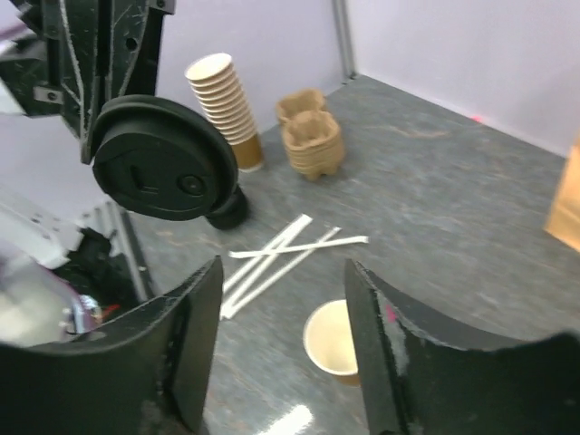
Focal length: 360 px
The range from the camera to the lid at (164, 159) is 20cm.
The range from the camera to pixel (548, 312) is 44cm.
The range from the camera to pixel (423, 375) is 6cm.
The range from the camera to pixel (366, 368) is 11cm.
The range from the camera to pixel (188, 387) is 10cm.
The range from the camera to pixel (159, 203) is 23cm.
